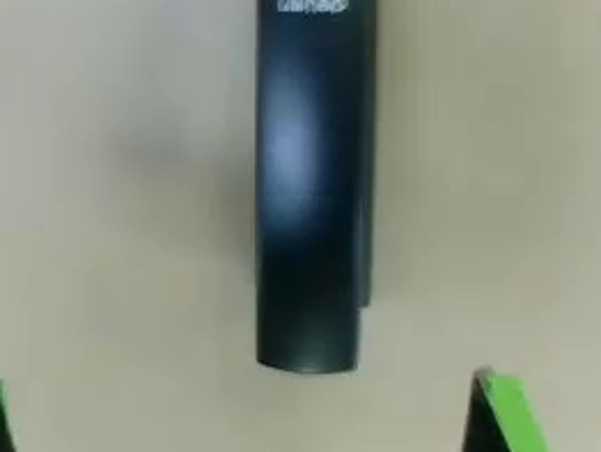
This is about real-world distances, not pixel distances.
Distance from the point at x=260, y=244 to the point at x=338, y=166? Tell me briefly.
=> Around 1.1 inches, point to point.
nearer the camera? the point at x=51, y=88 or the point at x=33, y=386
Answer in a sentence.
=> The point at x=51, y=88 is nearer.
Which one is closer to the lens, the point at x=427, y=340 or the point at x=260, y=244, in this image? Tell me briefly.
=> The point at x=260, y=244, by the look of it.
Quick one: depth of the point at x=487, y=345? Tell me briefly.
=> Looks like 10.9 inches.
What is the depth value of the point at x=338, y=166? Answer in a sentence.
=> The camera is 8.0 inches from the point at x=338, y=166.
